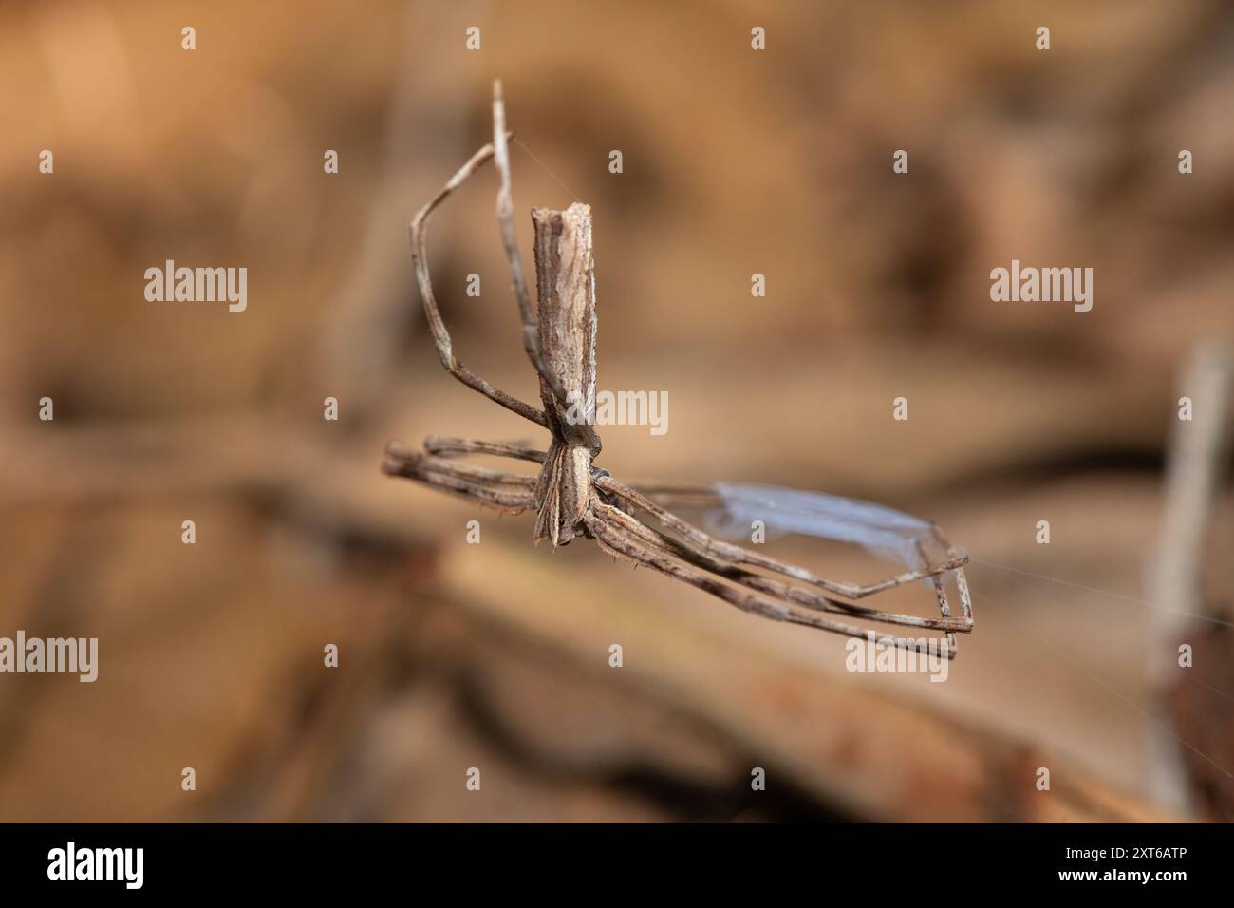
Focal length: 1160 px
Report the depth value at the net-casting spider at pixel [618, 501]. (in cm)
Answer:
about 5.5 cm
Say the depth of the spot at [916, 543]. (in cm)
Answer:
about 5.8 cm
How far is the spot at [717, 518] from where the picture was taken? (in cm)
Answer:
about 6.0 cm
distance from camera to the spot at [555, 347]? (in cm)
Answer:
about 5.1 cm
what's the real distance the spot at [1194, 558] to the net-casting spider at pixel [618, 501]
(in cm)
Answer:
about 4.6 cm
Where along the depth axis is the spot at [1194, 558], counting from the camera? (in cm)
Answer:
about 7.8 cm
